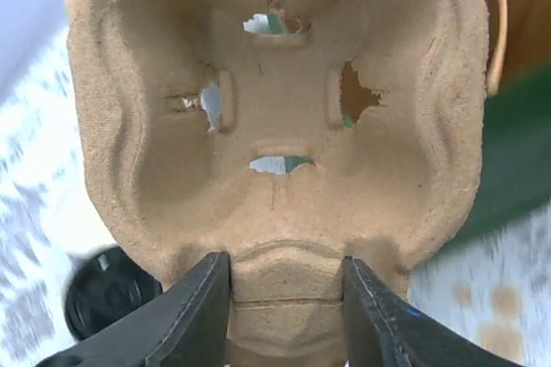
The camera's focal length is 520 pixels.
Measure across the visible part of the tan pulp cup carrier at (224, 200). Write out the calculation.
True size: about 10.3 cm
Endpoints: (91, 200), (472, 200)
Size in pixels = 472 - 91 = 381 px
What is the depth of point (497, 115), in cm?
24.3
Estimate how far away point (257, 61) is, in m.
0.170
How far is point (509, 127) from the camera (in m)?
0.259
